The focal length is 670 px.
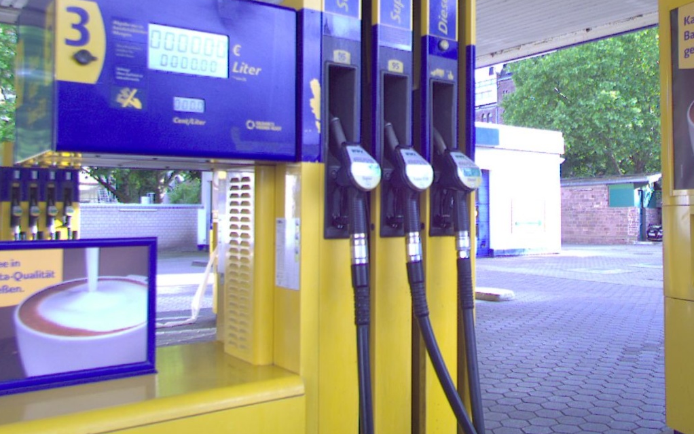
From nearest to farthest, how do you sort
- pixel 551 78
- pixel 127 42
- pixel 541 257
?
1. pixel 127 42
2. pixel 541 257
3. pixel 551 78

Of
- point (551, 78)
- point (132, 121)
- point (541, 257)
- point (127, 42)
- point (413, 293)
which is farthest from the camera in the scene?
point (551, 78)

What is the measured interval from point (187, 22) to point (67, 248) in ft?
25.2

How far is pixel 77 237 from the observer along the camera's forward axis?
7.99m

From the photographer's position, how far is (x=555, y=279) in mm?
15195

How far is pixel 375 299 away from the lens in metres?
10.1

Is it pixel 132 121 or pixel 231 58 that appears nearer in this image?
pixel 231 58

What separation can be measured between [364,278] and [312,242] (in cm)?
701

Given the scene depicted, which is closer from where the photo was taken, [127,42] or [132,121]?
[127,42]

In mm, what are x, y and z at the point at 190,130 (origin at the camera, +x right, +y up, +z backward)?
(-286, 155, -1286)

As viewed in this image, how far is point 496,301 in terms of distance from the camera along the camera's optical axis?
35.2 feet

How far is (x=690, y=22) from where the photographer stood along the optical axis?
11.3ft

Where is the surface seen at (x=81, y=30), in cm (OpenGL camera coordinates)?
(-51, 35, -138)

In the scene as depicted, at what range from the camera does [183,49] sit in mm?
1308

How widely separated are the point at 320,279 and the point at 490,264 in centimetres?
675

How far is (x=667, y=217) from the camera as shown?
364cm

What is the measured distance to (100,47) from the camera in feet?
4.72

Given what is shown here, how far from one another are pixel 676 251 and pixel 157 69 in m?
3.23

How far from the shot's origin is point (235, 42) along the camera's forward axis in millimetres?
1410

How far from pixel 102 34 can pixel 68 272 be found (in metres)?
7.44

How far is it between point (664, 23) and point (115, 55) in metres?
3.29

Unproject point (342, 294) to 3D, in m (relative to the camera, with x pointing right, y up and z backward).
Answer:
(-0.05, -1.30, -12.06)

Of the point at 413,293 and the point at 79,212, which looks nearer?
the point at 79,212
